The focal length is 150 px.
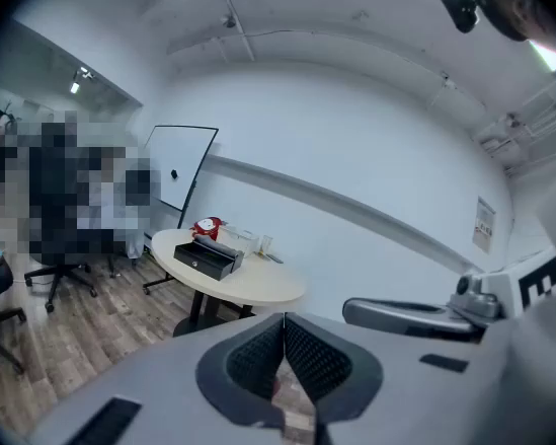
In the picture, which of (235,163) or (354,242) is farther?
(235,163)

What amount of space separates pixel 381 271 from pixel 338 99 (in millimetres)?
1750

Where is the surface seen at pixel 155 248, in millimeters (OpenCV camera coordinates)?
(-546, 109, 569)

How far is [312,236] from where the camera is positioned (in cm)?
136.1

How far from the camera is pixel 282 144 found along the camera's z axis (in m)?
1.366

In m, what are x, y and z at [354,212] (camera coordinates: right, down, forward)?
(0.699, -0.099, 1.302)

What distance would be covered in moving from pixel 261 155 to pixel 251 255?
3.050 ft

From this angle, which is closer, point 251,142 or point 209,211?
point 251,142

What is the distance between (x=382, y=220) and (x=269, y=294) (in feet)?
4.023

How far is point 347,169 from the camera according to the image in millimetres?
1230

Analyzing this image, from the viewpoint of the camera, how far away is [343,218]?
131.8 cm

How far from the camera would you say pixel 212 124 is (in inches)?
61.82

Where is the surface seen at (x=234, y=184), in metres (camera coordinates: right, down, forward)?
(-0.458, -0.399, 1.571)

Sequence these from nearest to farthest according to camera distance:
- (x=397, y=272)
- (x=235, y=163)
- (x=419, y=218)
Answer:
(x=419, y=218) < (x=397, y=272) < (x=235, y=163)

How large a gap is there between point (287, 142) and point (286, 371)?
6.592 ft

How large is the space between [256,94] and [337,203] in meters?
1.524

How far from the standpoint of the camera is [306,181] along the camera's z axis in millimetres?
1293

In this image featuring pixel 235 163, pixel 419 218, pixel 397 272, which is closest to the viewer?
pixel 419 218

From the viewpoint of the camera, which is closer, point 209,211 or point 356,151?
point 356,151

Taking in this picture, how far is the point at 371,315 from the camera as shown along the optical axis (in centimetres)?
9.9

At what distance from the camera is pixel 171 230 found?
0.926 metres

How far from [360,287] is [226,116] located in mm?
2286

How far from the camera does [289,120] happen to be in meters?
1.379
